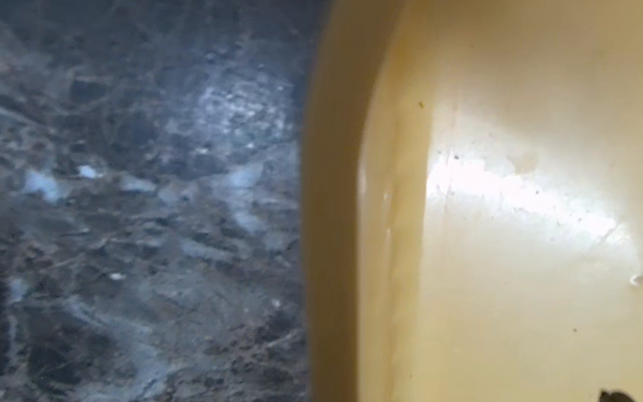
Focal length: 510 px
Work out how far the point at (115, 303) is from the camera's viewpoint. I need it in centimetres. 15.8cm.
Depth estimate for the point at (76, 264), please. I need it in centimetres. 15.1cm.
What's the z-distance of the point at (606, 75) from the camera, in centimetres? 9.7cm.
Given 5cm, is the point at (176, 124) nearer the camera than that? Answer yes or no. No.
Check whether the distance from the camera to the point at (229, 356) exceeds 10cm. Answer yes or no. Yes.
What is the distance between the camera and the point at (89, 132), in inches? 5.1in.
